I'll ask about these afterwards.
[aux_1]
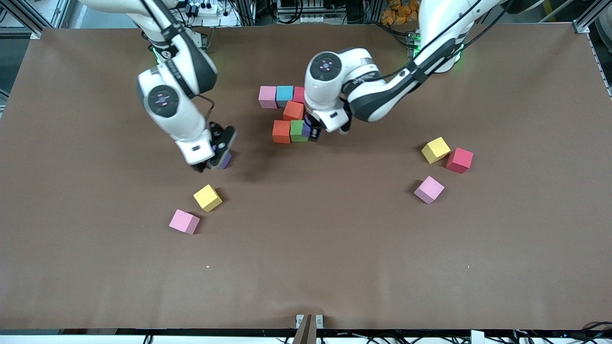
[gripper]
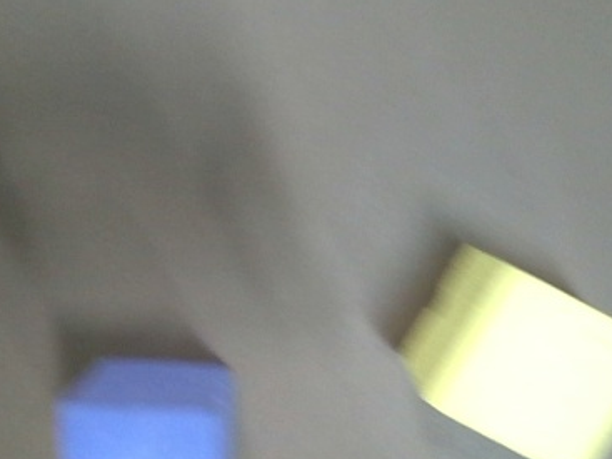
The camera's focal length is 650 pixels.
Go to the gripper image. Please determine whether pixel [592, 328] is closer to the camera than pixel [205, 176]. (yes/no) yes
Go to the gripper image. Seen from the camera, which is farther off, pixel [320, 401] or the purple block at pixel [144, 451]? pixel [320, 401]
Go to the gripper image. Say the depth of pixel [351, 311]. ~290 mm
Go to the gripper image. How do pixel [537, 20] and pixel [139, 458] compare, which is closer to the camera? pixel [139, 458]
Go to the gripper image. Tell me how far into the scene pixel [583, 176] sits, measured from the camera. ~287 mm
